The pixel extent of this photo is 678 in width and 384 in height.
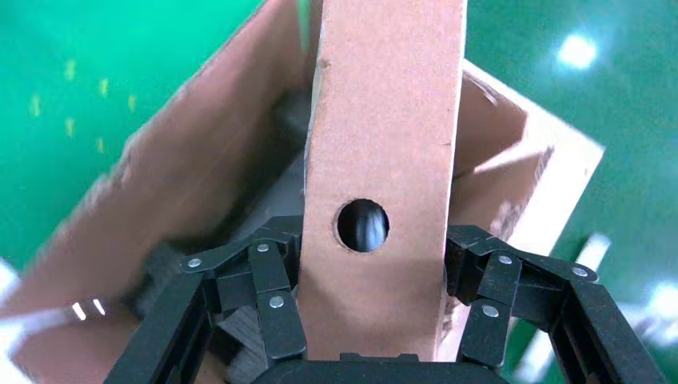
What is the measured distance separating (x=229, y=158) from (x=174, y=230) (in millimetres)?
104

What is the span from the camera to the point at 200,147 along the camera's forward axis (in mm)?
356

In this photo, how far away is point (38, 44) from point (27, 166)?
18.8 centimetres

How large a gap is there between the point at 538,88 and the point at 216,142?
493 mm

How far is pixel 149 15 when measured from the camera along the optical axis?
0.540 meters

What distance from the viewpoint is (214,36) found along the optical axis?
1.758 ft

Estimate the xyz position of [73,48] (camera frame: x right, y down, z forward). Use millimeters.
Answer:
(-408, -225, 526)

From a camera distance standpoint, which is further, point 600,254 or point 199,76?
point 600,254

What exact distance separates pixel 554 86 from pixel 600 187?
17.5cm

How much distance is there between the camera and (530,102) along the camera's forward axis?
54.6 cm

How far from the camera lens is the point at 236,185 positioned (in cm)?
47.2

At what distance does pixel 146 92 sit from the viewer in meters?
0.520

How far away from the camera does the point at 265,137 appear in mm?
467

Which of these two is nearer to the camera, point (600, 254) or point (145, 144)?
point (145, 144)

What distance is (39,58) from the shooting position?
521 mm

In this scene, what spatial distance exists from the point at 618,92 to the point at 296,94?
20.29 inches

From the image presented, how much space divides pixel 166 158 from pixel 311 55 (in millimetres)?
218

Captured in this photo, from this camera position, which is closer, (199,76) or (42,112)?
(199,76)

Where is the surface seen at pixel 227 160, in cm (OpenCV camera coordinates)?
(-13.7, -4.3, 41.9)

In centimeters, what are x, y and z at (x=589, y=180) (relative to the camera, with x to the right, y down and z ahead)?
(38.4, -2.4, 53.4)

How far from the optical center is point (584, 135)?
54.3cm
